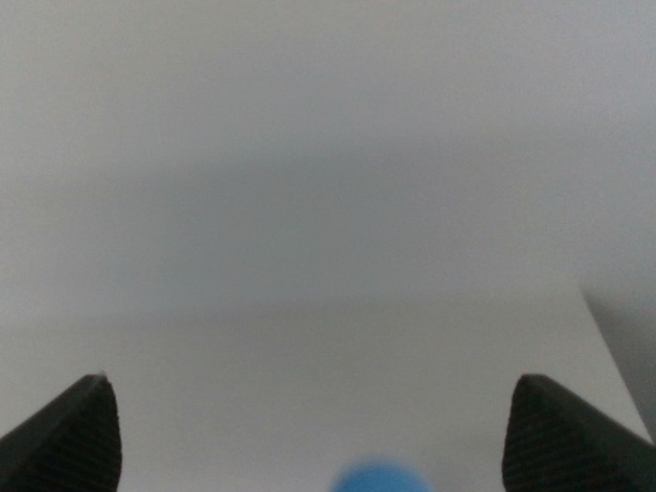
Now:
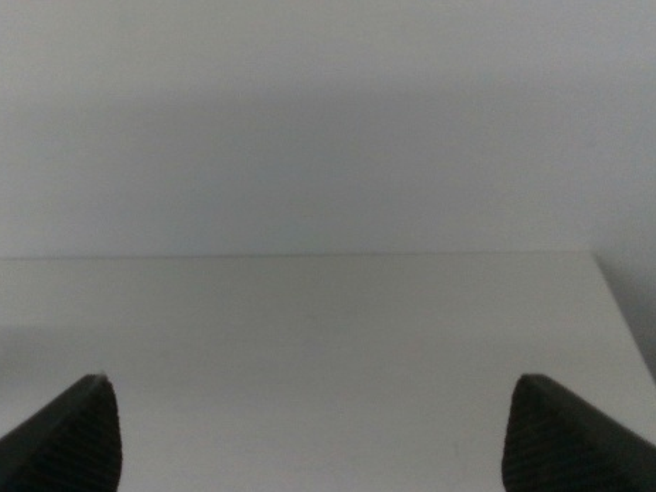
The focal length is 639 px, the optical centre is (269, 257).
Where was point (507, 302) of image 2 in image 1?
[499, 348]
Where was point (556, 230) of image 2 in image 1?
[541, 271]
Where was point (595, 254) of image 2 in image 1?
[581, 290]
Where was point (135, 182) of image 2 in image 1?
[133, 250]
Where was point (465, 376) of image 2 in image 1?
[463, 430]
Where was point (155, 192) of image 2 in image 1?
[153, 257]
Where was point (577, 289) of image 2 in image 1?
[565, 330]
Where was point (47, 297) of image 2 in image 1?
[56, 365]
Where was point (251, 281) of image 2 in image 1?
[252, 337]
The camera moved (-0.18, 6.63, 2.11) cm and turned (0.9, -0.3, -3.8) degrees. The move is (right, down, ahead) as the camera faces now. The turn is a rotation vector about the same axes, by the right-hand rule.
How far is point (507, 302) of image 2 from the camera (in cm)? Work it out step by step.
In image 1: (499, 348)
Lens distortion: small
Without the rotation = (499, 348) rotated by (-0.9, 0.3, 3.8) degrees = (496, 374)
Disparity in y = 374 - 302 = 72 px
Pixels from centre = 374 - 257 = 117 px
Depth = (focal length · move down - pixels from centre · move ahead) / disparity = (639 · 6.63 - 117 · 2.11) / 72 = (4236.57 - 246.87) / 72 = 3989.7 / 72 = 55.4 cm
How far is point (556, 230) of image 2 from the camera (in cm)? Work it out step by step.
In image 1: (541, 271)
Lens distortion: small
Without the rotation = (541, 271) rotated by (-0.9, 0.3, 3.8) degrees = (543, 299)
Disparity in y = 299 - 230 = 69 px
Pixels from centre = 299 - 257 = 42 px
Depth = (focal length · move down - pixels from centre · move ahead) / disparity = (639 · 6.63 - 42 · 2.11) / 69 = (4236.57 - 88.62) / 69 = 4147.95 / 69 = 60.1 cm
